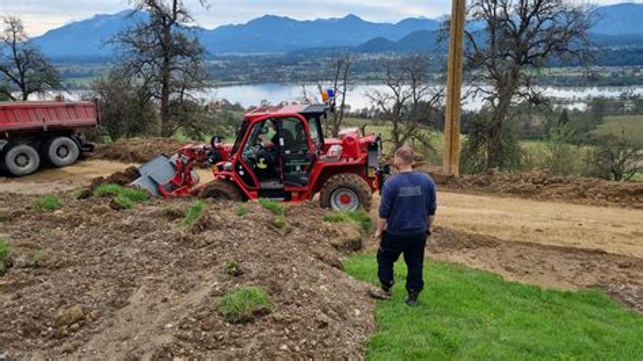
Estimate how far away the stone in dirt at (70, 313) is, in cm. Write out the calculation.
Endpoints: (55, 321), (83, 310)
True size ~ 29.2 cm
Size in pixels = sqrt((83 - 55)**2 + (321 - 310)**2) = 30 px
Focal length ~ 620 px
Depth = focal length * true size / size in pixels = 620 * 29.2 / 30 = 603.5 cm
